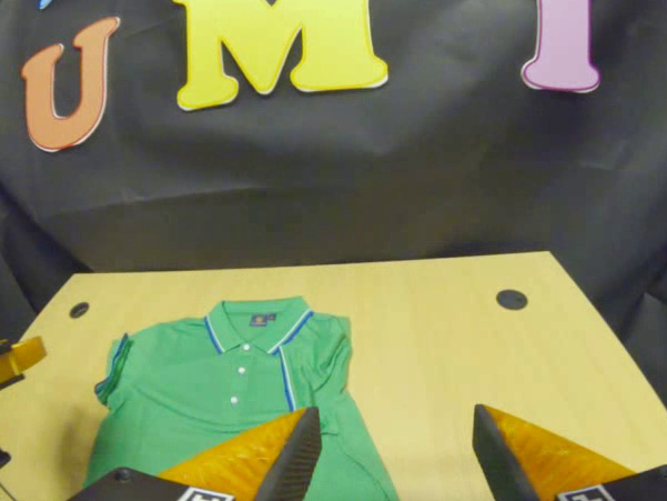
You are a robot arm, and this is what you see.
<question>Compare point <489, 162> with point <325, 288>: which one is closer to the camera?</question>
<answer>Looks like point <489, 162>.</answer>
